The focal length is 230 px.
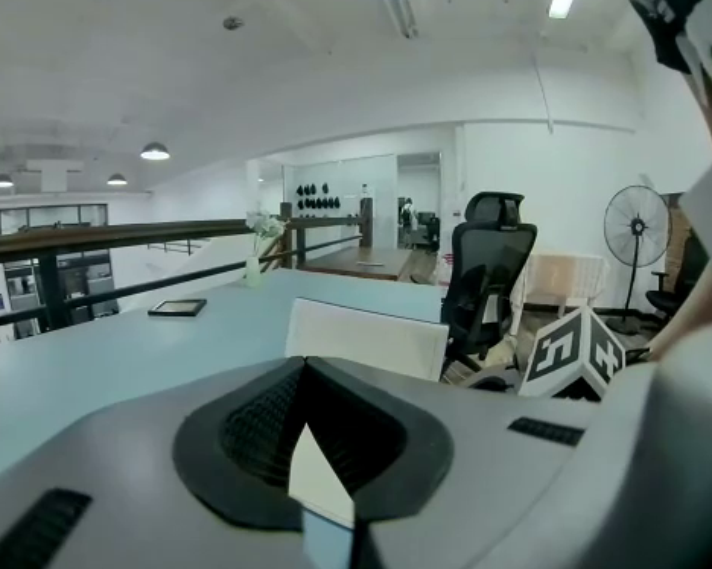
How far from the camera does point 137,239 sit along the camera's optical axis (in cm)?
55.4

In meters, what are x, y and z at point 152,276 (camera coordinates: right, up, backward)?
(-5.621, 0.030, -4.871)

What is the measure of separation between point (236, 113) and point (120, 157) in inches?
141.07

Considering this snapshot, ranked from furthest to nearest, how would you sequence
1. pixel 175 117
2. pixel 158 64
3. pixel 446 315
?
pixel 175 117 > pixel 158 64 > pixel 446 315

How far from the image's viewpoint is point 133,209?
4237mm

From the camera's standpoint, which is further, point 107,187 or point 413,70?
point 107,187

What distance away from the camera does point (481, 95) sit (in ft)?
6.710

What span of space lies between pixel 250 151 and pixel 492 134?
12.049ft

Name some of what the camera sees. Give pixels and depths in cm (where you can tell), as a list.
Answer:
- raised leaf [365,336]
- dark tablet [177,308]: 56.1 cm

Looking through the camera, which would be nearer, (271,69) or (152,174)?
(271,69)

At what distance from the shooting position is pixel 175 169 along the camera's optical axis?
383.7cm

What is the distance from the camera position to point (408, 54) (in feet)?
6.942

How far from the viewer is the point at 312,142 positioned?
9.777 ft

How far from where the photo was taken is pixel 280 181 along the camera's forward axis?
480.4 centimetres

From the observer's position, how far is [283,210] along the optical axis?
3476mm

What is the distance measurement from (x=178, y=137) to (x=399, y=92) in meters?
4.894

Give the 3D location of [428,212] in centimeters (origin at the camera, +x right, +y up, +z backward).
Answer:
(173.5, 163.9, -521.6)

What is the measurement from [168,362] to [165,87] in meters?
4.750
